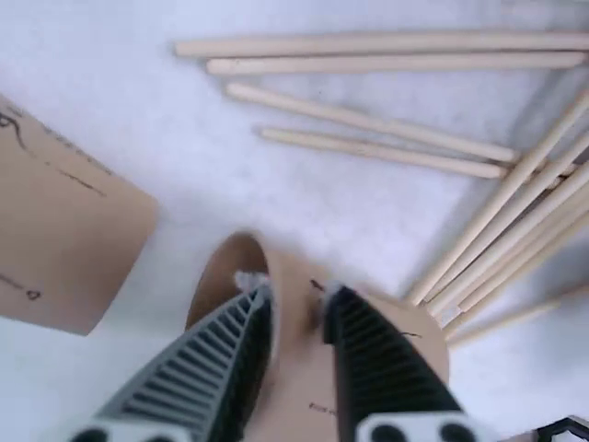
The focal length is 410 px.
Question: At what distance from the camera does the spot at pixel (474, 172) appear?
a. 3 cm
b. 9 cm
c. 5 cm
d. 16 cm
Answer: d.

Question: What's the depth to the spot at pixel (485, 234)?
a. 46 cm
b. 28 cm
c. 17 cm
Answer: c.

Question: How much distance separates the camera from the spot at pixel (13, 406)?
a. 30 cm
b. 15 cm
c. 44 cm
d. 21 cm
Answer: d.

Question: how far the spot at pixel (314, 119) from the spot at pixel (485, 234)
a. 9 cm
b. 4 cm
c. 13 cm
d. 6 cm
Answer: a.

